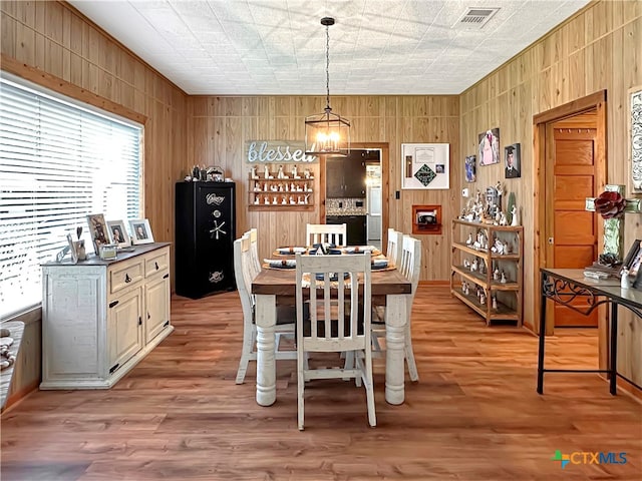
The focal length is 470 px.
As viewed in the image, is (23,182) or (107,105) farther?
(107,105)

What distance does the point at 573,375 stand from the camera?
11.3ft

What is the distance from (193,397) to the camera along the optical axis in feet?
10.1

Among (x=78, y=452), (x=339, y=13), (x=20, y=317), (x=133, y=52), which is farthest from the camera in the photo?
(x=133, y=52)

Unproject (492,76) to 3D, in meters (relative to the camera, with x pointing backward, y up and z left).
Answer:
(-5.61, 1.95, -2.03)

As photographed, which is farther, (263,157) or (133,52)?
(263,157)

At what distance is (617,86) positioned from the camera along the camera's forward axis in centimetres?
324

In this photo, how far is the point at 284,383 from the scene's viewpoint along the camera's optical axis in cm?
331

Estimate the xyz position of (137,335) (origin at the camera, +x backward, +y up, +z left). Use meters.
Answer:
(-3.78, -0.76, 1.47)

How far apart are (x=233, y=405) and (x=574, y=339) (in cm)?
325

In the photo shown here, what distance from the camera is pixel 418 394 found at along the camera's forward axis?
10.2 feet

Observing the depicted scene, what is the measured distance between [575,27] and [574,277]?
2147 mm

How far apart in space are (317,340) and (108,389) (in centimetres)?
156

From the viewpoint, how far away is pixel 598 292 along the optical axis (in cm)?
264

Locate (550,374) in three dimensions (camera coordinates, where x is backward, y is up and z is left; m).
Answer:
(-3.48, -0.99, -1.69)

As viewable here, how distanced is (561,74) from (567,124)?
0.87 metres

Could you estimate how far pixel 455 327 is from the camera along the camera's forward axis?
477 cm

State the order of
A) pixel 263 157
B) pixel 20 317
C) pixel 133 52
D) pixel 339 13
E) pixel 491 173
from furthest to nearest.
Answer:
pixel 263 157, pixel 491 173, pixel 133 52, pixel 339 13, pixel 20 317

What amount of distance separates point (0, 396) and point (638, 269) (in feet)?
9.96

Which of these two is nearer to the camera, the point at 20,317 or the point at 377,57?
the point at 20,317

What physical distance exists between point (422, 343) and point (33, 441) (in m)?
3.00

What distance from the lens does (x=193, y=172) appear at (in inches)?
252

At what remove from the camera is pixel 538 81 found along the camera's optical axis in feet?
14.6
